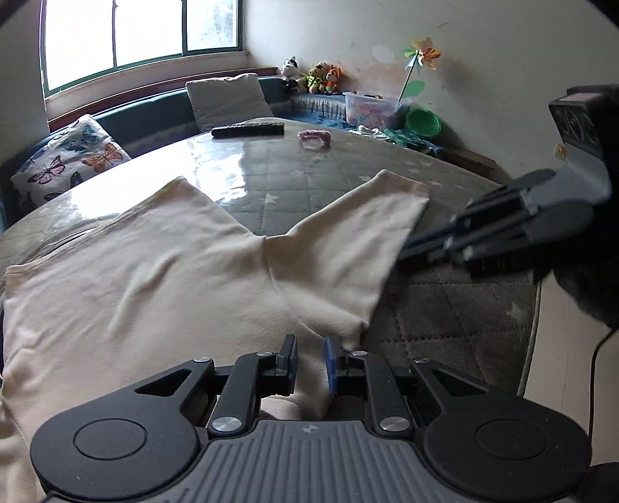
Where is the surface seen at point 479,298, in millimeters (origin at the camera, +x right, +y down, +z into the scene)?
(148, 23, 220)

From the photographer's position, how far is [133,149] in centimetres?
145.6

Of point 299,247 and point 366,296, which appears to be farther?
point 299,247

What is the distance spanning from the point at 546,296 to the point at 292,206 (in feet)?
0.979

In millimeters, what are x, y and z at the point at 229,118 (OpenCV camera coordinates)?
(-568, -1081, 1762)

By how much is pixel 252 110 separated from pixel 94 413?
2202mm

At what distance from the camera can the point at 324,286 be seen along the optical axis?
218 millimetres

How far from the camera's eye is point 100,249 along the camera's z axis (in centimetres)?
25.8

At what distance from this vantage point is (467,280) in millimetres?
237

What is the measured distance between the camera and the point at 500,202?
169 mm

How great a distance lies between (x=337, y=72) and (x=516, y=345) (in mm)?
2405

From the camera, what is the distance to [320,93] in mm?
2041

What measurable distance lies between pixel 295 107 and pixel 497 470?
101.55 inches

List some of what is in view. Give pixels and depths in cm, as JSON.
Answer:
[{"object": "glossy quilted grey table", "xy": [271, 182], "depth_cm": 37.3}, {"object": "cream cotton trousers", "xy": [163, 279], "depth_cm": 22.4}]

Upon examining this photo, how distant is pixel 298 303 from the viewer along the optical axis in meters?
0.200

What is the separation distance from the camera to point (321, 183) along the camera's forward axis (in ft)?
1.217

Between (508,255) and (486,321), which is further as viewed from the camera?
(486,321)

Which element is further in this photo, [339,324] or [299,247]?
[299,247]
